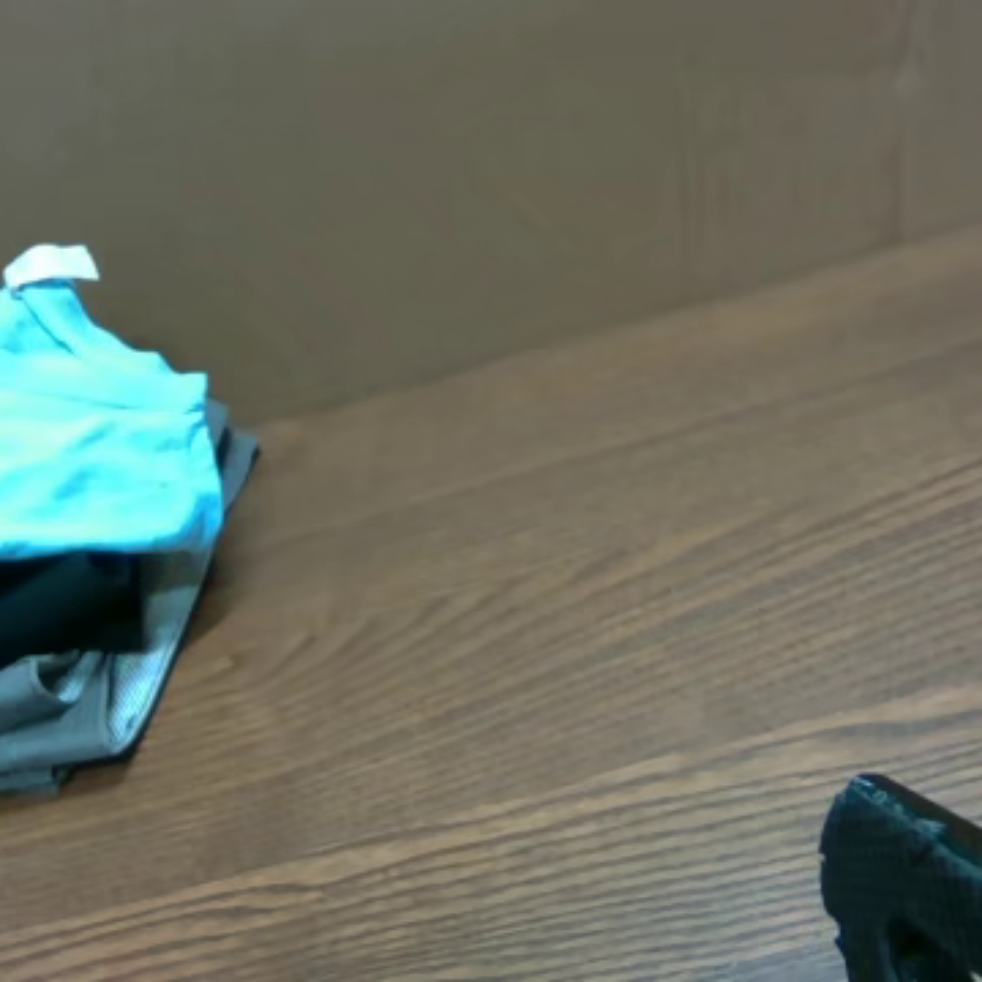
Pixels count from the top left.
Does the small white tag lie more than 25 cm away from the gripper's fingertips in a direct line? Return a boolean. True
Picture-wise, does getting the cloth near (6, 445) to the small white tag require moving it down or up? Up
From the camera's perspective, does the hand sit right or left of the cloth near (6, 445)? Right
